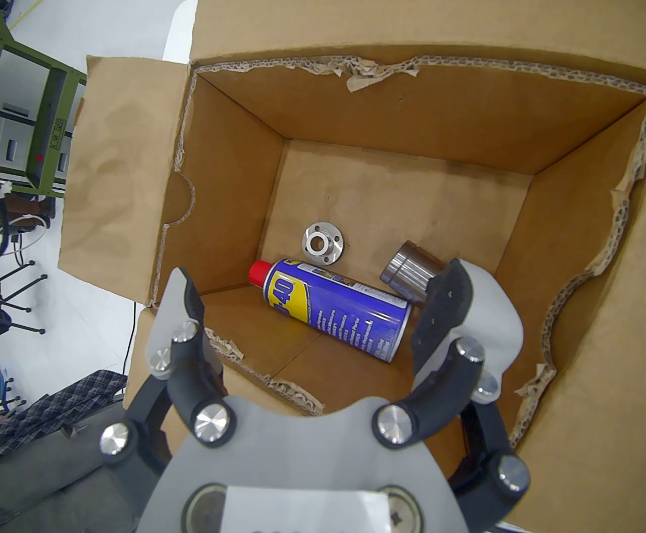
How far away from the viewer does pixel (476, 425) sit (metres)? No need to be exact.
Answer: Somewhere near 0.07 m.
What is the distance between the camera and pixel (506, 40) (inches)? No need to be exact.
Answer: The camera is 4 in from pixel (506, 40).
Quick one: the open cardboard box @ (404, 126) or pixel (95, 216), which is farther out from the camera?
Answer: Pixel (95, 216) is farther.
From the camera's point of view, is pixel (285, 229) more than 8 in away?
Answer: yes
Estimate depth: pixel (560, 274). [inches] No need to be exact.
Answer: Around 5 in.
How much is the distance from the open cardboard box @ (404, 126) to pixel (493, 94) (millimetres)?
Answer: Roughly 80 mm.
